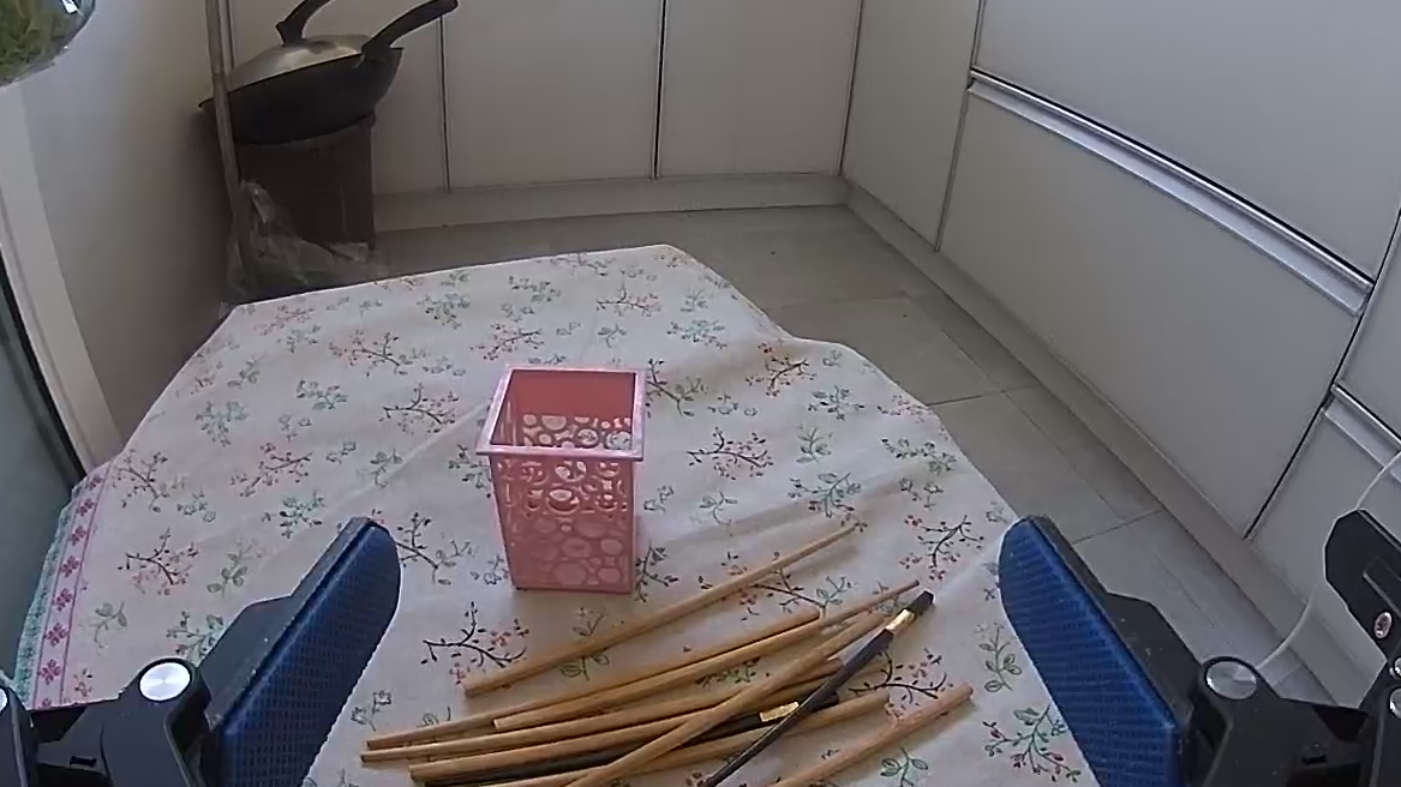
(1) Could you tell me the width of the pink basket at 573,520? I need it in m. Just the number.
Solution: 0.068
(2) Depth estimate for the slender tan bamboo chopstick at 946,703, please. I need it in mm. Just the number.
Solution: 318
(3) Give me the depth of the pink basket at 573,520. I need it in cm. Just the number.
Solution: 35.1
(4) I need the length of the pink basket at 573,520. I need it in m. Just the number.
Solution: 0.120
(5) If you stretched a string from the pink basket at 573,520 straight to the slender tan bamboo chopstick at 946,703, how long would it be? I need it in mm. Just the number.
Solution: 209
